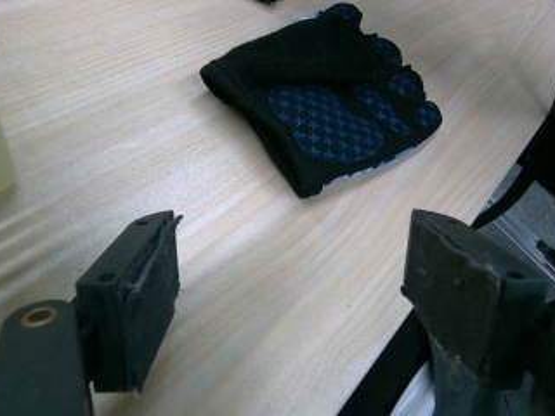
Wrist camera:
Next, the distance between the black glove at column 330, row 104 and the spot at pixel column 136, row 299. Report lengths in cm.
13.3 cm
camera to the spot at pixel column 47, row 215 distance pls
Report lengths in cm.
11.4 cm
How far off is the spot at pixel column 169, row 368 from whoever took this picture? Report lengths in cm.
10.8 cm
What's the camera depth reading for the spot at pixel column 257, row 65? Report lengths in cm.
15.7 cm
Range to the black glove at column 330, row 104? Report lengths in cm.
17.4 cm
